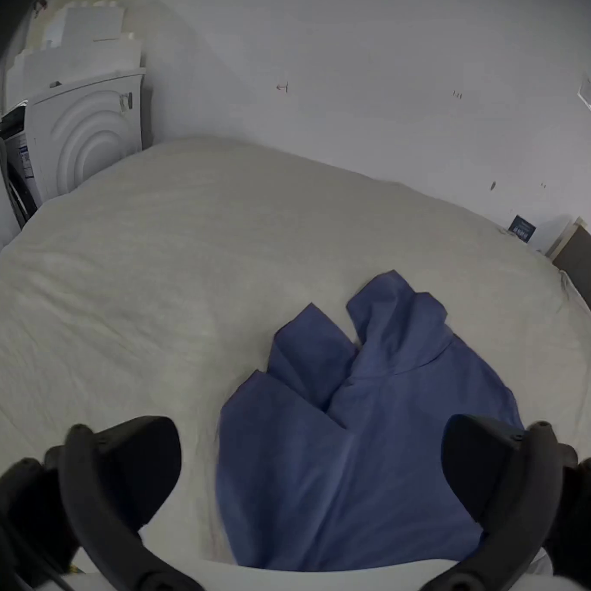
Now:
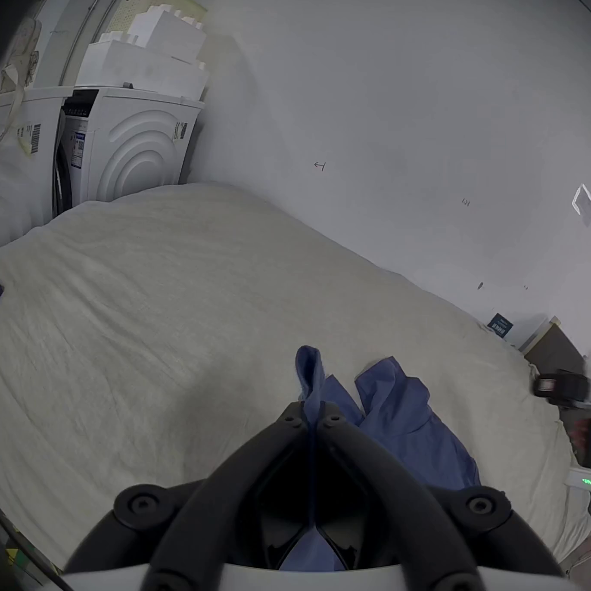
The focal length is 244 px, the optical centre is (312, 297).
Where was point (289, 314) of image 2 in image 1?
[258, 243]
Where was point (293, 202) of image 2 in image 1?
[264, 132]
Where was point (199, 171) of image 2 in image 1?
[160, 131]
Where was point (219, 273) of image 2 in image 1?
[176, 220]
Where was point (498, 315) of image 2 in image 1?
[518, 218]
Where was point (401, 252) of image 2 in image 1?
[396, 159]
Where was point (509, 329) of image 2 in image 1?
[532, 232]
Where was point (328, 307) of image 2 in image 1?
[309, 227]
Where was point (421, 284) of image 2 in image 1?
[427, 191]
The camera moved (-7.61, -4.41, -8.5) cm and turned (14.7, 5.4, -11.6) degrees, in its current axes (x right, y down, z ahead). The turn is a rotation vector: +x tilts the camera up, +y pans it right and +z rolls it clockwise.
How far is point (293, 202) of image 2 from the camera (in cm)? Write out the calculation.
Match in image 1: (264, 132)
Lens distortion: too large to triangulate
Estimated depth ≈ 105.4 cm
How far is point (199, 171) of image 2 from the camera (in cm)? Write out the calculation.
Match in image 1: (160, 131)
Lens distortion: too large to triangulate
Estimated depth ≈ 104.4 cm
